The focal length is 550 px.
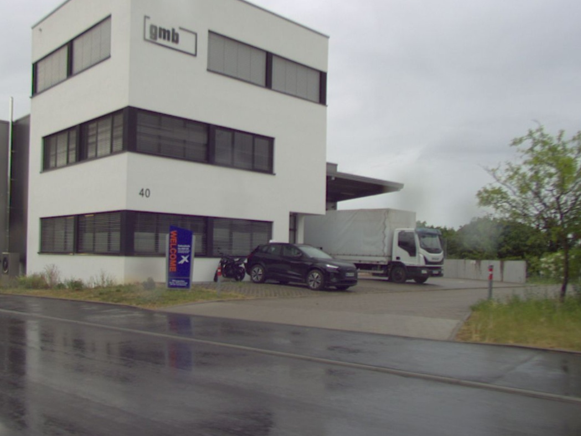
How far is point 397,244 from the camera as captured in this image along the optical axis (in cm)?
2687

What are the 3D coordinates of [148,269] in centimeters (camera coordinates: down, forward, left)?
(185, 1989, 527)

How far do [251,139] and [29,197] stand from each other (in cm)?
1114

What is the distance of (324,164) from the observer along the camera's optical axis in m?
27.8

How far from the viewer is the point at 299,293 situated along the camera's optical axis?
62.8 ft

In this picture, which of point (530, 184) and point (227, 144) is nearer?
point (530, 184)

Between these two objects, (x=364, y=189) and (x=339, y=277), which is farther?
(x=364, y=189)

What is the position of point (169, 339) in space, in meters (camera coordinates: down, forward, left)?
(3.67, 16.70, 3.74)

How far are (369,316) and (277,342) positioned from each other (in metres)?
13.3

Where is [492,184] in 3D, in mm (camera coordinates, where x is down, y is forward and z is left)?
(-695, 12783, -4264)

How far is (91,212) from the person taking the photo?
20977 mm

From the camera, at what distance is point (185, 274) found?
16.9m

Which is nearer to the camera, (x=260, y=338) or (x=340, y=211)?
(x=260, y=338)

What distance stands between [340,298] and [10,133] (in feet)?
68.3

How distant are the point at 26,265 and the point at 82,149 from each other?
714 cm

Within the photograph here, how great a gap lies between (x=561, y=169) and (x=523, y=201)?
36.4 inches

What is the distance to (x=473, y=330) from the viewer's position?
10102mm

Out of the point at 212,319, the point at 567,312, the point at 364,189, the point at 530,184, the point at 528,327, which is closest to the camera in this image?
the point at 528,327

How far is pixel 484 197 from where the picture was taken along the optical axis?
1232 cm

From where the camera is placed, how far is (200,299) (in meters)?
15.3

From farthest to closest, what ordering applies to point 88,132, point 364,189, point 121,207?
point 364,189
point 88,132
point 121,207

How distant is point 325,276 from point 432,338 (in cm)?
999

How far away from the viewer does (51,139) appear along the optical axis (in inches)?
948
